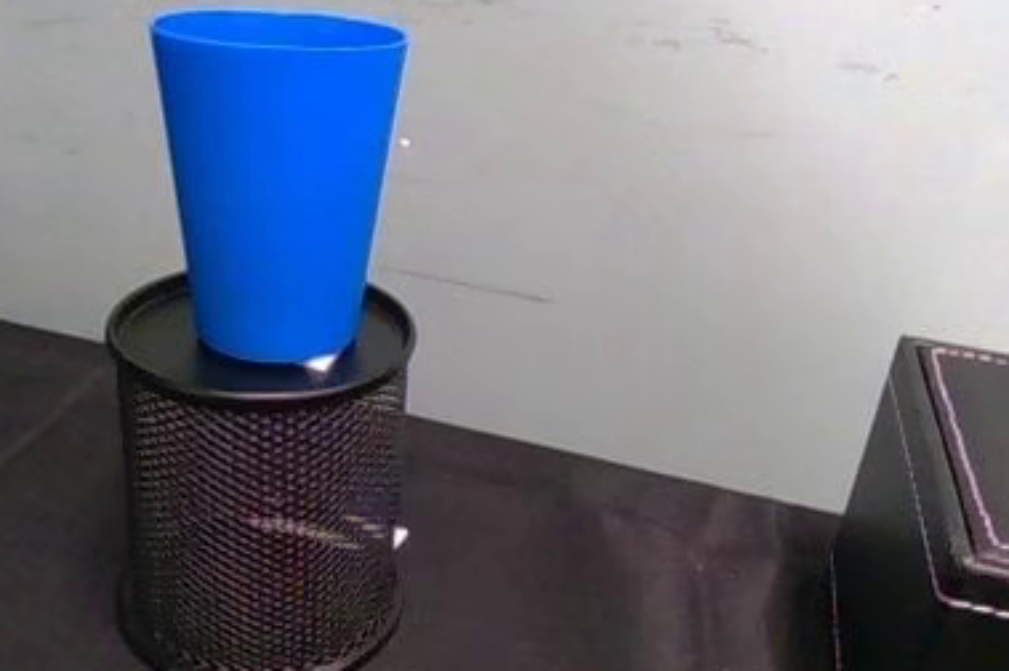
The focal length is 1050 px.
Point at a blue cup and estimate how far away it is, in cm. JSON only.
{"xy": [275, 99], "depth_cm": 23.4}
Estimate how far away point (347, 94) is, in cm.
23.8
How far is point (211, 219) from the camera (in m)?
0.254
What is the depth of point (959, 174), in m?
0.578
